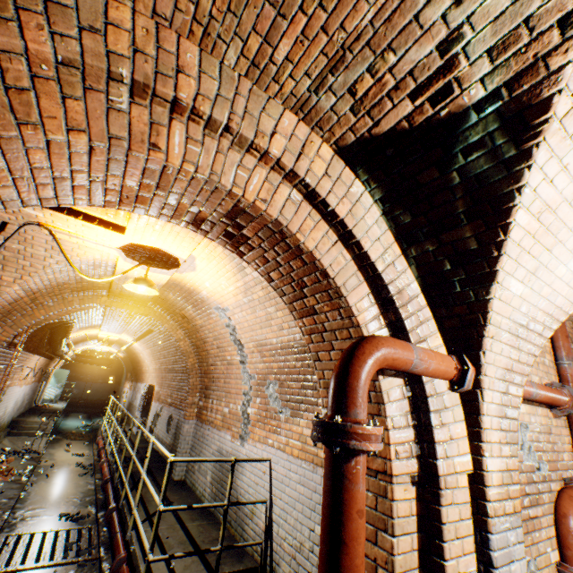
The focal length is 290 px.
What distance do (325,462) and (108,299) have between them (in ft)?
22.6

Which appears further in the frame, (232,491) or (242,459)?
(232,491)

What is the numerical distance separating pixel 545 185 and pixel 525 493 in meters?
2.82

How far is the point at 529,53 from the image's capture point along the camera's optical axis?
1376 millimetres

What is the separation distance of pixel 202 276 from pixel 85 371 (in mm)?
27200

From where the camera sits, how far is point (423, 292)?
2.30m

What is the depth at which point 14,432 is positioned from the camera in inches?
436

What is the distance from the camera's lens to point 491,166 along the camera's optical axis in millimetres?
1740

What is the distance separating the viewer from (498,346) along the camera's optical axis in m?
2.20

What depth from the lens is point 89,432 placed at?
15.3 metres

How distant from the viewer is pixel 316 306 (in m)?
2.31

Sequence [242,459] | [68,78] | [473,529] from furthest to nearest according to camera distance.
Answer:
[242,459] > [473,529] > [68,78]

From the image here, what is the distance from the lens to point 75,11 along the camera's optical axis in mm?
1290

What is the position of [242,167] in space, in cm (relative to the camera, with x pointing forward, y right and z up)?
(179, -28, 74)

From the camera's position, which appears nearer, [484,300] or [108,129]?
[108,129]

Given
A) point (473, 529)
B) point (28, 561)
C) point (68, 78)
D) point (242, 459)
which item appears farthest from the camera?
point (28, 561)

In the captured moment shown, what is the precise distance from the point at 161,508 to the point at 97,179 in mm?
3628

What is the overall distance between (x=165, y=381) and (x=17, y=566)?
246 inches

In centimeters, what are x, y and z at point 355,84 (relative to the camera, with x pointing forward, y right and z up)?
(177, 43, 125)

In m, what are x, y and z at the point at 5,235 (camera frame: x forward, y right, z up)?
(3.97, -3.89, 0.71)

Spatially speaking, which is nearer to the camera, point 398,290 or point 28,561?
point 398,290

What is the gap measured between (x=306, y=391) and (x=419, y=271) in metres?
2.24

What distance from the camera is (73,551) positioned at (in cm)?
520
